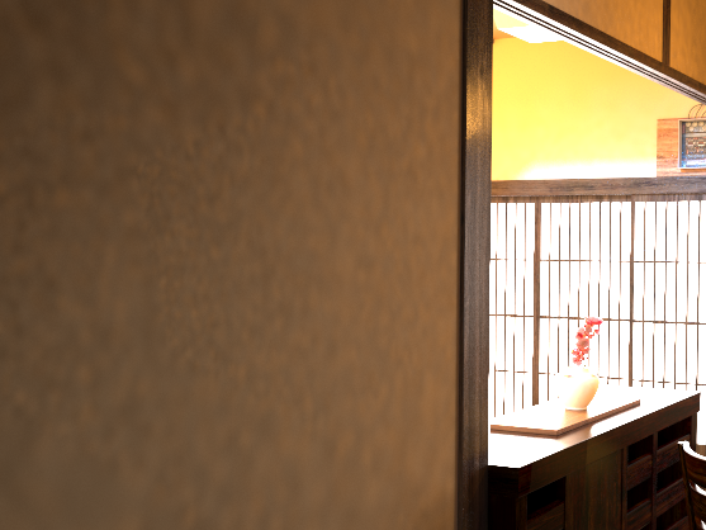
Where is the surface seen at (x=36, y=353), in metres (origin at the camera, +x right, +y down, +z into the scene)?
(-0.54, 0.15, 1.95)

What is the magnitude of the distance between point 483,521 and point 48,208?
1973mm

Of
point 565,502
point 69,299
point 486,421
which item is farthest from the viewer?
point 565,502

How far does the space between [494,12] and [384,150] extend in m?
2.85

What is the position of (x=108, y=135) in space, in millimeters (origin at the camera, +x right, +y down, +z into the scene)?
(-447, -238, 2085)

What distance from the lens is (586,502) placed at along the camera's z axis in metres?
4.01

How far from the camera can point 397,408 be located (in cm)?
302

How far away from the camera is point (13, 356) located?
191cm

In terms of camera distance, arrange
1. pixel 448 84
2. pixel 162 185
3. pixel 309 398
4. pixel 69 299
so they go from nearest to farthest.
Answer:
pixel 69 299
pixel 162 185
pixel 309 398
pixel 448 84

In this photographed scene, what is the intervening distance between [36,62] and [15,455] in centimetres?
66

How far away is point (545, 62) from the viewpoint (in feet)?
24.2

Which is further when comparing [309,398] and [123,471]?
[309,398]

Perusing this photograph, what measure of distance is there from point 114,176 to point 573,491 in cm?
237

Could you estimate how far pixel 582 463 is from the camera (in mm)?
3912

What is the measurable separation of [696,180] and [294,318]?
4865 mm

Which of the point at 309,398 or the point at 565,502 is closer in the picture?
the point at 309,398

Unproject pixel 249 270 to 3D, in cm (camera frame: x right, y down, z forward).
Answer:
(-22, 1, 245)

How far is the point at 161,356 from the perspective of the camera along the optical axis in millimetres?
2218

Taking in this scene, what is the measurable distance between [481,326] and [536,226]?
4171 millimetres

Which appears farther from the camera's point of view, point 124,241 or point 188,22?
point 188,22

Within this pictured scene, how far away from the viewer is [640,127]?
23.1 ft

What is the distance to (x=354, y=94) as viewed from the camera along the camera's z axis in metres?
2.81

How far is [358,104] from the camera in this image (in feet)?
9.26
